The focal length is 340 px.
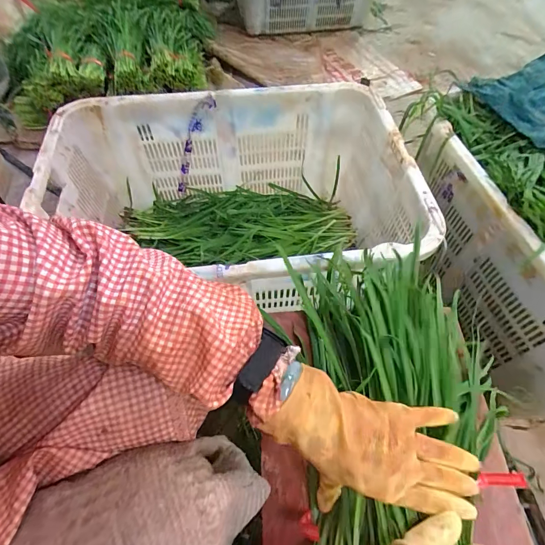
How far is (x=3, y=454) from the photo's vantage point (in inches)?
12.24

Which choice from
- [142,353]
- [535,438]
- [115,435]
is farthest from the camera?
[535,438]

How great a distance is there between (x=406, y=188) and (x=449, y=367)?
345 mm

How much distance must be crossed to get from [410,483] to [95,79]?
1.527 metres

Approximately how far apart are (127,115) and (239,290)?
647 mm

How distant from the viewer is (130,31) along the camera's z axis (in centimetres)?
135.3

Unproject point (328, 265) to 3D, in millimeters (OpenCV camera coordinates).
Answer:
(83, -10, 502)

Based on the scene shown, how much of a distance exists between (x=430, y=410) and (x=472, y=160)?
0.499 metres

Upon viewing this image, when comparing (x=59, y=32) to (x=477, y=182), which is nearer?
(x=477, y=182)

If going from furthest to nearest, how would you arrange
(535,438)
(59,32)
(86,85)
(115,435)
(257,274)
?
(59,32) → (86,85) → (535,438) → (257,274) → (115,435)

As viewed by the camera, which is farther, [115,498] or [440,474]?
[440,474]

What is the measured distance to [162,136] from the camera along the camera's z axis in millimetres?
816

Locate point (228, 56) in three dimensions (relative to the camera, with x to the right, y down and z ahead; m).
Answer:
(-0.204, -0.993, 1.543)

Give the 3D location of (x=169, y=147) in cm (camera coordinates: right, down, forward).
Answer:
(-25.9, -31.3, 84.1)

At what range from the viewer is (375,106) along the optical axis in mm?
718

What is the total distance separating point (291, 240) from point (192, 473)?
59.5cm

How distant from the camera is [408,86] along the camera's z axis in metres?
1.402

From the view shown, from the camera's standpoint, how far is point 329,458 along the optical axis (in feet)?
0.969

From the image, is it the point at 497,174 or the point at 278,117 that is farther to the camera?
the point at 278,117

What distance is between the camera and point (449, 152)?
2.188 ft

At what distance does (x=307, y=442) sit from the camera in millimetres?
297

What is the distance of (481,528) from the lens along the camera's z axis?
1.136ft
